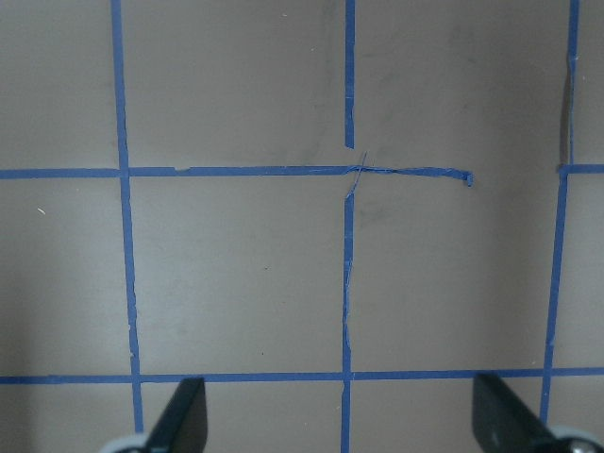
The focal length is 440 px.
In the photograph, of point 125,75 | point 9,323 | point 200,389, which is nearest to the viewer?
point 200,389

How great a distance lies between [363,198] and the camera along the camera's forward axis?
494 millimetres

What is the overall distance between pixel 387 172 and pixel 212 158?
19.4 cm

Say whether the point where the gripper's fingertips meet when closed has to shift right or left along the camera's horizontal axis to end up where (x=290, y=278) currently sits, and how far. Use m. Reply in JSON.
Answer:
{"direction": "left", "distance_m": 0.028}

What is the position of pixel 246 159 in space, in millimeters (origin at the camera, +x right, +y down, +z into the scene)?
(-63, -74, 485)

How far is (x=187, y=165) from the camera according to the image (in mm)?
484

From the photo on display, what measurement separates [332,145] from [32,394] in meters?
0.462

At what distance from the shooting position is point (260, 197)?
0.492m

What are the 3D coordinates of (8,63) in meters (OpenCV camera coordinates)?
(-0.313, -0.173, 0.462)

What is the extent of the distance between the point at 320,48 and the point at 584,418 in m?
0.544

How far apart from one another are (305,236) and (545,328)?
306 mm

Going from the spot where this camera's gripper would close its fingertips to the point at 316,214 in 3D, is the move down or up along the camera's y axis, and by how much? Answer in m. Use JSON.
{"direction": "up", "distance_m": 0.071}

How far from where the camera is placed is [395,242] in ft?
1.647

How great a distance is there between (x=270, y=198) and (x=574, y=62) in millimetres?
364

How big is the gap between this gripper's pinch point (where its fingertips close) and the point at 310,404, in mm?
401

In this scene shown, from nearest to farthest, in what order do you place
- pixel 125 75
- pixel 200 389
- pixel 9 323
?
pixel 200 389 < pixel 125 75 < pixel 9 323

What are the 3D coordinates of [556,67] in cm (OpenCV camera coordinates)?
(27.5, -17.3, 47.6)

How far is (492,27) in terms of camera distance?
0.469 metres

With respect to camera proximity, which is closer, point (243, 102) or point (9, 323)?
point (243, 102)

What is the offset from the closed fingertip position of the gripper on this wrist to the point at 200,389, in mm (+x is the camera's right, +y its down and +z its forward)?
(-45, -6, -21)

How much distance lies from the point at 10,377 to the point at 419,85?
1.905ft

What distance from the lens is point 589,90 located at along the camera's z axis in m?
0.480

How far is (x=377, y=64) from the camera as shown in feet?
1.550

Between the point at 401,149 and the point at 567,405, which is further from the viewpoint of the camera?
the point at 567,405

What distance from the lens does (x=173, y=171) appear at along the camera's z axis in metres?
0.485

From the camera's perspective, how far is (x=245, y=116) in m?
0.478

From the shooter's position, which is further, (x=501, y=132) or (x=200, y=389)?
(x=501, y=132)
